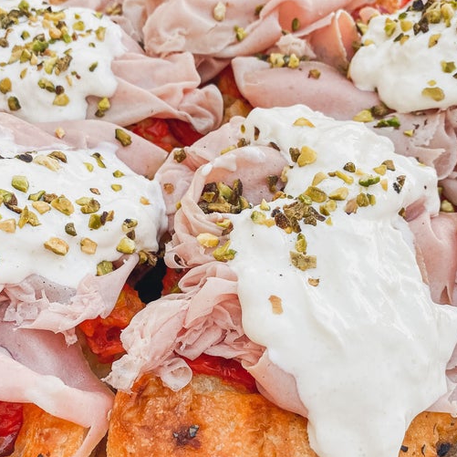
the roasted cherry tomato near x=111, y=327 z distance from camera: 381 mm
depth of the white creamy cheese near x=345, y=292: 351 mm
